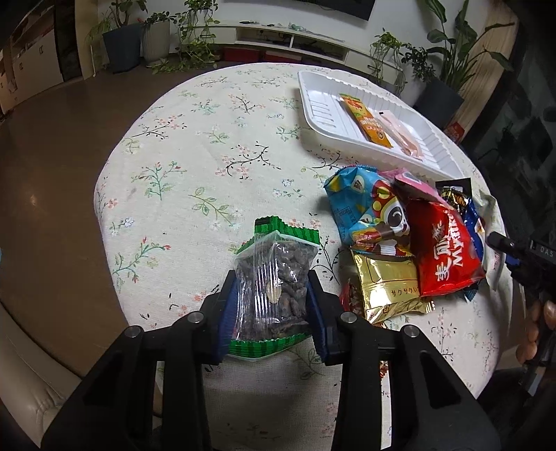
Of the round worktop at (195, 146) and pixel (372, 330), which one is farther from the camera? It's the round worktop at (195, 146).
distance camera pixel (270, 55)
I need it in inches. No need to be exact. That's 64 in.
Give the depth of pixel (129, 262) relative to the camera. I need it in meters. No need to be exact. About 0.13 m from the camera.
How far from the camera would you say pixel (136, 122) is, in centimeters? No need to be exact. About 21 cm from the camera.
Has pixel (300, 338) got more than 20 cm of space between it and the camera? no
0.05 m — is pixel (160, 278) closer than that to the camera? no
